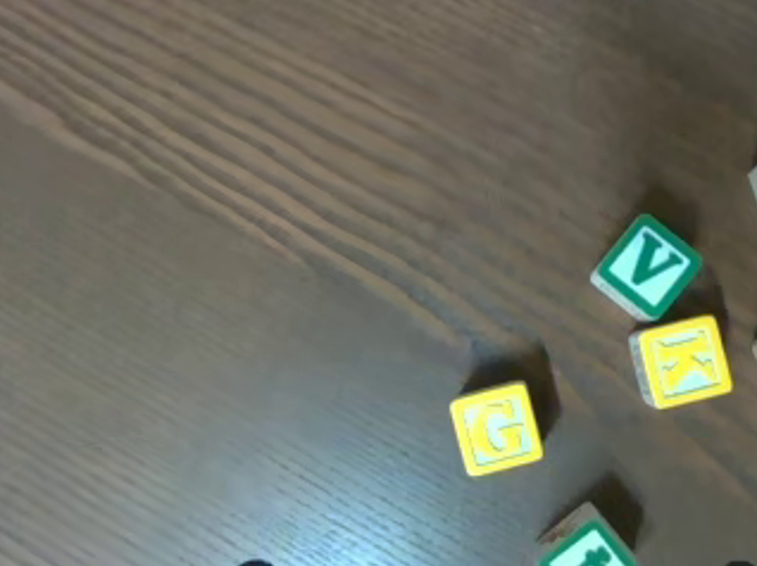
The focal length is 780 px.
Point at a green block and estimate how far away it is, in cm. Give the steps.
Pixel: (651, 265)
Opposite edges: (620, 303), (675, 234)
Apparent size = sqrt((675 - 620)^2 + (303 - 234)^2) = 88 px
Physical size: about 3.3 cm
Distance from the camera = focal length * physical size / apparent size = 780 * 3.3 / 88 = 29.2 cm
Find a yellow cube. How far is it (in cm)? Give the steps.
Pixel: (491, 412)
Opposite edges: (486, 391), (506, 467)
Apparent size = sqrt((506 - 486)^2 + (467 - 391)^2) = 79 px
Physical size: about 3.0 cm
Distance from the camera = focal length * physical size / apparent size = 780 * 3.0 / 79 = 29.6 cm
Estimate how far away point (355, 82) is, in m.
0.331
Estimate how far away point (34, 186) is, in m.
0.336
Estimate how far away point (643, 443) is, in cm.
32.3
